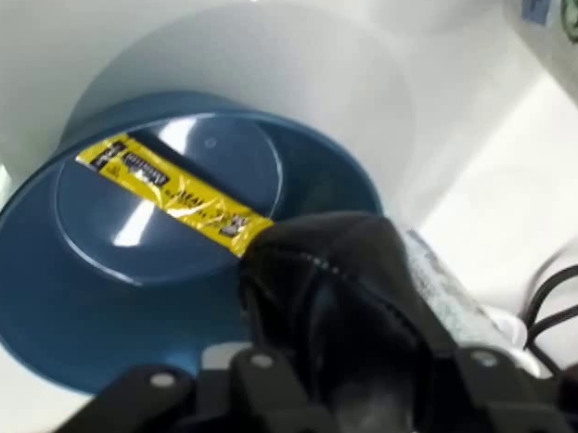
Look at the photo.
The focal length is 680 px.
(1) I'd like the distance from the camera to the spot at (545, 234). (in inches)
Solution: About 17.5in.
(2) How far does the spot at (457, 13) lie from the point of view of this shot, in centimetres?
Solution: About 31.8cm.
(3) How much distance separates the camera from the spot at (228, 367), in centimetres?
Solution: About 12.3cm.
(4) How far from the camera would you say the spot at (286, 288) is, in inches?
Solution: About 6.0in.
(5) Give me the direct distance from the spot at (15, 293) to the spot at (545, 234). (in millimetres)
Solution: About 320mm.
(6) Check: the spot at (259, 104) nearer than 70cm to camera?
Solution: Yes.
